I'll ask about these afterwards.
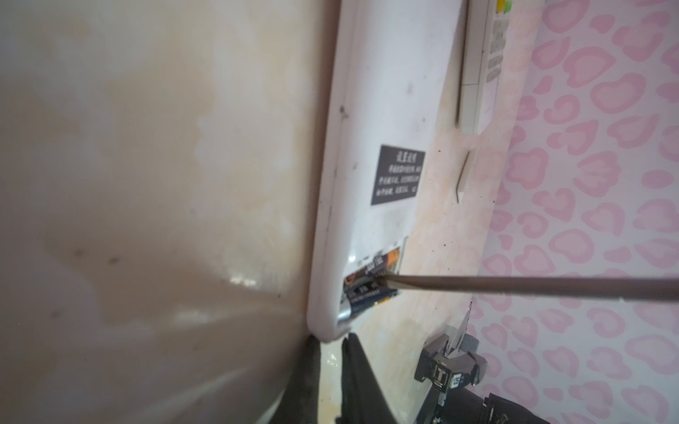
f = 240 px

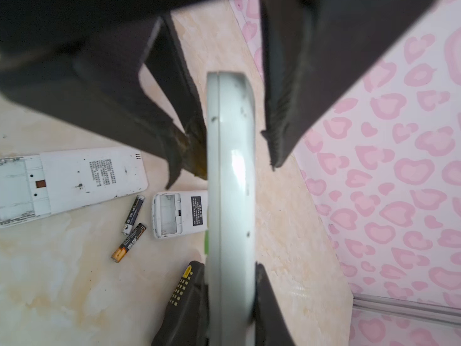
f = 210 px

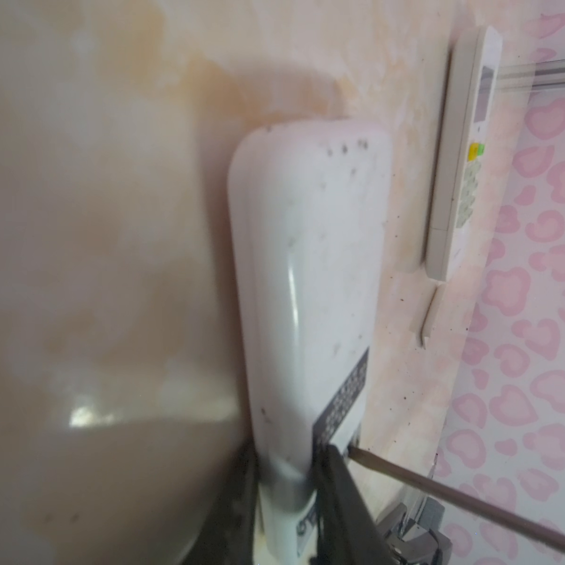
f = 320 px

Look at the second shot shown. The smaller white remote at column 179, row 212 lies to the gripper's left.
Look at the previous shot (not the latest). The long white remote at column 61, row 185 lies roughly 184 mm from the fingertips.
